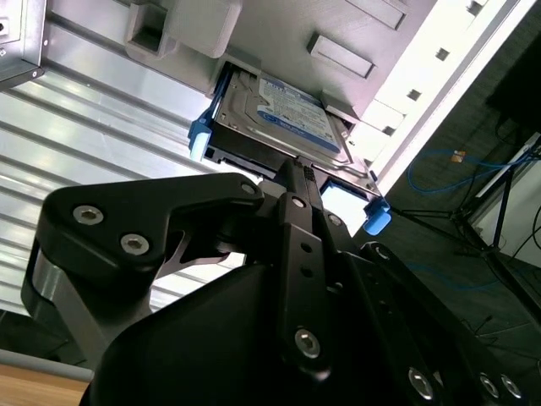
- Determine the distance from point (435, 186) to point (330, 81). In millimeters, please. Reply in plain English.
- approx 1138 millimetres
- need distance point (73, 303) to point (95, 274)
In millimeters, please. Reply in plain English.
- ~9 millimetres
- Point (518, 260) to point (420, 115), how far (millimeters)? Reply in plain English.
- Roughly 1386 millimetres.
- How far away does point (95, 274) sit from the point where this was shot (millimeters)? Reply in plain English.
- The depth is 71 millimetres.
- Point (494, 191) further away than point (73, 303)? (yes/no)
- Yes
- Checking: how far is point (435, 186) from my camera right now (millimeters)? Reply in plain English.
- That's 1271 millimetres.
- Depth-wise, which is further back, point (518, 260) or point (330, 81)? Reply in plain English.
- Point (518, 260) is further.
